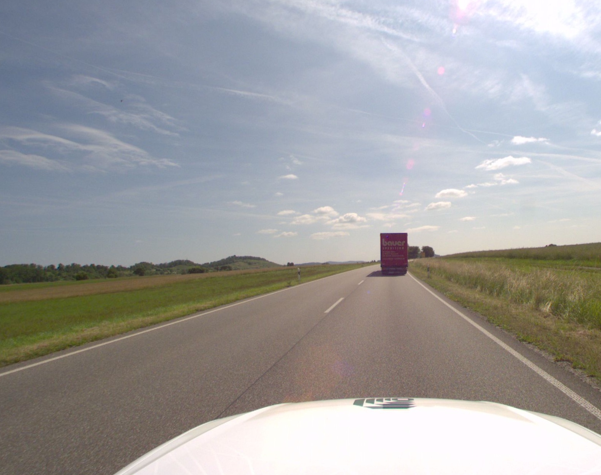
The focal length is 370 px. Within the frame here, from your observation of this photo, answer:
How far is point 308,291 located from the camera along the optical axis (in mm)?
18623

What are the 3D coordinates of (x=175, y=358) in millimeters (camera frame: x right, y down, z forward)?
(-1960, 1970, 6560)

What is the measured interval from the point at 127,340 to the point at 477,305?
30.7 feet

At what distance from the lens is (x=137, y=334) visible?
9.18 metres

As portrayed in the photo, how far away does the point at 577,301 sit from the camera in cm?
760

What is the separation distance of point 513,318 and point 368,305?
4.67 m

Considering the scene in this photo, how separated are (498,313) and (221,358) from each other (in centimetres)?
714

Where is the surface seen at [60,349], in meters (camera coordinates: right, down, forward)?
(-4.41, 2.13, 8.06)

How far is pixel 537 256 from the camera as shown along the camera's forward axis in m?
30.2

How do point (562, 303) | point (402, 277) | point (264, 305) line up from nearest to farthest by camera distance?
point (562, 303)
point (264, 305)
point (402, 277)

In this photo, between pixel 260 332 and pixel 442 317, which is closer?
pixel 260 332

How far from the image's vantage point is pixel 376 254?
33.1m

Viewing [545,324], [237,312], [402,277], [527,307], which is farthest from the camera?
[402,277]

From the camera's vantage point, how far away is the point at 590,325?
6.67 m

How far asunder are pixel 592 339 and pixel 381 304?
6.90 metres

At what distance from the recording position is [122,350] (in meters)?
7.43

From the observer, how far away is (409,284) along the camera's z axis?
21.2m

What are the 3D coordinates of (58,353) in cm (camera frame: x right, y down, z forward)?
(-419, 208, 762)

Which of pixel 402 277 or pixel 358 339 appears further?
pixel 402 277

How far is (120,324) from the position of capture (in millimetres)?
11240

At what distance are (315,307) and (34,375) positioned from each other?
722 cm

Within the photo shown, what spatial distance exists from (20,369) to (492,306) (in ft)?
34.9

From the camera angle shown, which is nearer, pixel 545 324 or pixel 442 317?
pixel 545 324
